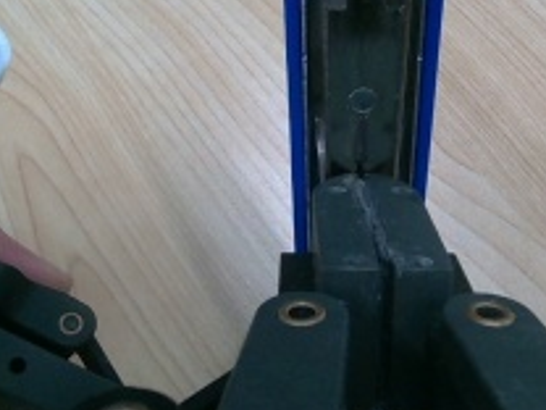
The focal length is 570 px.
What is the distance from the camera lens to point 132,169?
209 millimetres

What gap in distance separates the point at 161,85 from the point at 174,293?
87mm

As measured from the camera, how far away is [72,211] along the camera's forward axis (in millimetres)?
203

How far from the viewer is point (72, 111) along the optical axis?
0.737ft

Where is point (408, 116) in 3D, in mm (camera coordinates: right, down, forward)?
(25, -16, 104)

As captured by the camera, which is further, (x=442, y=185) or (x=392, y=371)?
(x=442, y=185)

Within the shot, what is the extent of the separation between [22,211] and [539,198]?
17.8 centimetres

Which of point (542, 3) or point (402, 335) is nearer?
point (402, 335)

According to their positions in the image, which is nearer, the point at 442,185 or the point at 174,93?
the point at 442,185

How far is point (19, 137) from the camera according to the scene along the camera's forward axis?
0.221 m

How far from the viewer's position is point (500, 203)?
0.619 feet

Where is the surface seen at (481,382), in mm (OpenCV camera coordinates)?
(22, 19, 59)

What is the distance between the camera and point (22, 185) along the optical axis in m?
0.210

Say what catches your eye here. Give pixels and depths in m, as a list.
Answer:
- raised lid [363, 9]: 0.093 m

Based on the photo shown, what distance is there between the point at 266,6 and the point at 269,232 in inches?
4.22

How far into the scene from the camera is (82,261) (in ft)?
0.633

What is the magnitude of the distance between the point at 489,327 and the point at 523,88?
171 mm

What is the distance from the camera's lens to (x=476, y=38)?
225mm
